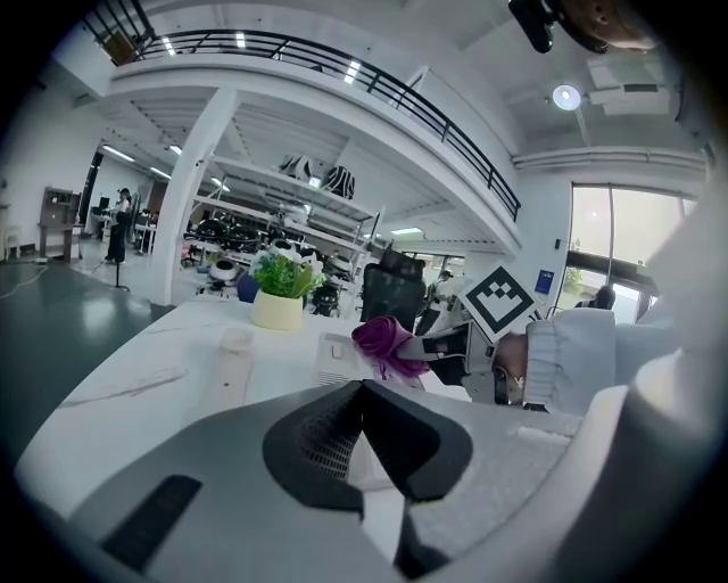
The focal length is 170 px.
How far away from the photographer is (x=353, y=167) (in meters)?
2.564

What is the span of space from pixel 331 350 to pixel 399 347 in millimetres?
100

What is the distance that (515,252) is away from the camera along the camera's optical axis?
282.9 cm

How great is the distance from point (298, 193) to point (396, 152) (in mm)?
1207

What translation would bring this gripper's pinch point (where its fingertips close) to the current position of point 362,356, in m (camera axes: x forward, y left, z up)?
(0.142, 0.007, -0.044)

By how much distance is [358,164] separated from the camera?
7.948 ft

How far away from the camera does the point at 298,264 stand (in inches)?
15.07

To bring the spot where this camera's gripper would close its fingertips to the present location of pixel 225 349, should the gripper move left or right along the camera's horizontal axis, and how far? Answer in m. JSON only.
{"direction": "left", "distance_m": 0.190}

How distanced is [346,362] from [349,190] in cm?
193.5

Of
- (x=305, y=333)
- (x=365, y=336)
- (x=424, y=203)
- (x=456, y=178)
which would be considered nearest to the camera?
(x=365, y=336)

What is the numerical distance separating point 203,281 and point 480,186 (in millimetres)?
3746

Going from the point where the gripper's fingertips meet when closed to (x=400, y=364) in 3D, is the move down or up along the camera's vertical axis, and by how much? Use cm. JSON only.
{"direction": "down", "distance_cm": 5.3}

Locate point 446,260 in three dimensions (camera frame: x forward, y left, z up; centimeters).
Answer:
(448.6, -237.2, 92.8)

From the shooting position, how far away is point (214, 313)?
32.4 cm

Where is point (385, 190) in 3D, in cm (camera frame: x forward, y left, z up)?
(304.1, -45.4, 199.7)

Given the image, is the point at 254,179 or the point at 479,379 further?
the point at 254,179

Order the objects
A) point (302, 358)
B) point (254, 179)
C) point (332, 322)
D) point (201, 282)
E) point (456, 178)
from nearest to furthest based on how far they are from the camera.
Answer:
1. point (302, 358)
2. point (332, 322)
3. point (201, 282)
4. point (254, 179)
5. point (456, 178)

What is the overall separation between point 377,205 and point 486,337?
169.92 inches

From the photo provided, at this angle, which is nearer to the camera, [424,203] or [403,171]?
[403,171]

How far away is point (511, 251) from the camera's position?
274.3 cm

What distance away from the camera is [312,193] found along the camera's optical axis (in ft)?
5.353

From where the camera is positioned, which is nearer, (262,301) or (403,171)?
(262,301)

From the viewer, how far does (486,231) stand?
8.320 feet

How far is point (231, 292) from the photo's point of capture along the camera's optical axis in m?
1.570

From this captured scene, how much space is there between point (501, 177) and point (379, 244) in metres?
3.690

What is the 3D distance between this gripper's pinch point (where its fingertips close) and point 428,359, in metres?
0.124

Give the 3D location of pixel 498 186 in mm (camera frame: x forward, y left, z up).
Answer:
(2485, -2651, 2075)
